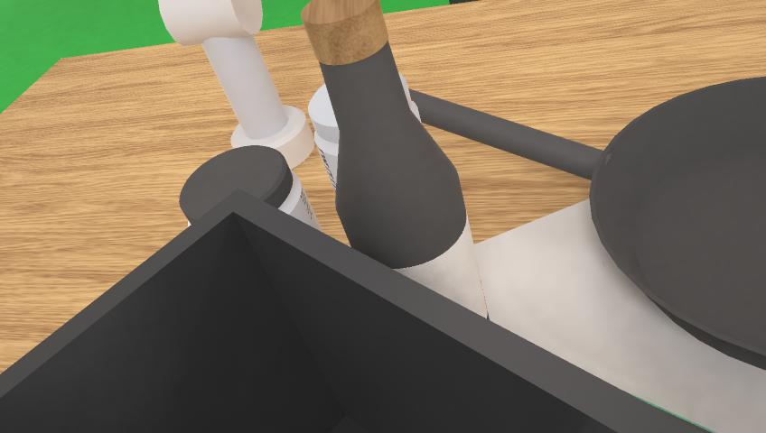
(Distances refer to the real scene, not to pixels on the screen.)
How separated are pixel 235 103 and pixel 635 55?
364 millimetres

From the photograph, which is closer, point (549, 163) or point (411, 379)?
point (411, 379)

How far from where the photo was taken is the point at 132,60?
2.817 feet

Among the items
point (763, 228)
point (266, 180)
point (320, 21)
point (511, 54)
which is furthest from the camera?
point (511, 54)

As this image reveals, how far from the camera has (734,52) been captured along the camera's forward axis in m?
0.534

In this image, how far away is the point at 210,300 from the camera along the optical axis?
264 millimetres

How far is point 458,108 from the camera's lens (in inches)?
18.10

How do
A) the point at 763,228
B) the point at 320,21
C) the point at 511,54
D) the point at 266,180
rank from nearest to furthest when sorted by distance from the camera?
the point at 320,21
the point at 266,180
the point at 763,228
the point at 511,54

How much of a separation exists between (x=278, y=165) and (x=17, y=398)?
19.0 centimetres

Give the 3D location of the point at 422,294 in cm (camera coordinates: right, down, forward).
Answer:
(1.3, 2.5, 19.9)

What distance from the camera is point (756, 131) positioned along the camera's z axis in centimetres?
43.8

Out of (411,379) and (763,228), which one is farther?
(763,228)

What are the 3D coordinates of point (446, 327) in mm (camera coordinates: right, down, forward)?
(19, 34, 187)

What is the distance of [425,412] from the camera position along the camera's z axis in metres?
0.253

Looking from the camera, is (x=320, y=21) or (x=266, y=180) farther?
(x=266, y=180)

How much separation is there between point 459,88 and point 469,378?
0.443 metres

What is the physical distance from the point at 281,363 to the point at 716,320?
0.244 meters

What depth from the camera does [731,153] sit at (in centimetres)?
44.2

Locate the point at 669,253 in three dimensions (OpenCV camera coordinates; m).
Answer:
(0.182, 0.024, 0.392)

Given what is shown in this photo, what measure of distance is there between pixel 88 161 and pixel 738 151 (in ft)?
2.050

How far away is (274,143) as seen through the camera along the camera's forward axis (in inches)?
21.51

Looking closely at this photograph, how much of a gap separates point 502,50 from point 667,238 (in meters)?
0.303

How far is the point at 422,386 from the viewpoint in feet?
0.767
